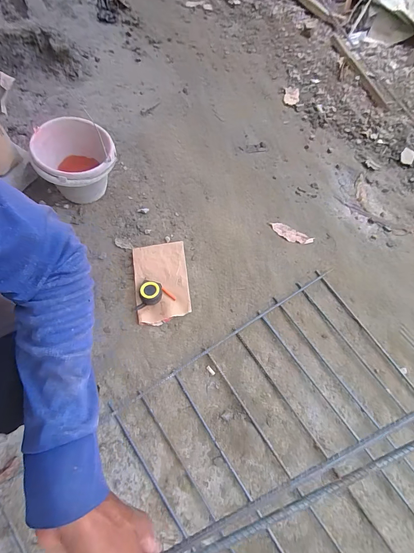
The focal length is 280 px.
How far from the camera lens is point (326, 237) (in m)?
1.077

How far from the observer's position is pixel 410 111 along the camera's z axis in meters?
1.494

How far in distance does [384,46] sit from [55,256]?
213.3 centimetres

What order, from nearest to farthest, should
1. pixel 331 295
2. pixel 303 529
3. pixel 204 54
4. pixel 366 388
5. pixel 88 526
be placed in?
pixel 88 526
pixel 303 529
pixel 366 388
pixel 331 295
pixel 204 54

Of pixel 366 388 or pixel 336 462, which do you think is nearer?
pixel 336 462

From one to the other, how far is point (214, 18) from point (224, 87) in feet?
1.813

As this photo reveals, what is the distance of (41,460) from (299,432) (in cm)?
69.7

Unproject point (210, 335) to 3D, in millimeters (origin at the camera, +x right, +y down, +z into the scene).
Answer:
(8, 181, 828)

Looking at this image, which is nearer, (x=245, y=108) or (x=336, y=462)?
(x=336, y=462)

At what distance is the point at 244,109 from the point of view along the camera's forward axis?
1.340 metres

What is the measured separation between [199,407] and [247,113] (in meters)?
1.257

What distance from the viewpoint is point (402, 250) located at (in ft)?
3.578

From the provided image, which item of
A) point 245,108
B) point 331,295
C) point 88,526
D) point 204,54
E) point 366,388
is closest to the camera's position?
point 88,526

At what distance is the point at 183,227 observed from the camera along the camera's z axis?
39.21 inches

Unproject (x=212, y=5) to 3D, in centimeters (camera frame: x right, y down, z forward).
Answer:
(2.1, -151.2, 168.2)

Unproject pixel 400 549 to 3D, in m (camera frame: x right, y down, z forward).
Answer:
(0.449, 0.638, 0.639)

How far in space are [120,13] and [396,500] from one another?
2.251 m

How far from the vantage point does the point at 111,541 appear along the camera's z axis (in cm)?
21.2

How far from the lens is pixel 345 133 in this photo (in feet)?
4.524

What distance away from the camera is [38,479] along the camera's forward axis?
21.4 centimetres

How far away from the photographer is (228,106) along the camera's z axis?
1335 mm

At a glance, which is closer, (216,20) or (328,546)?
(328,546)

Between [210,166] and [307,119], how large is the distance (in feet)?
1.923
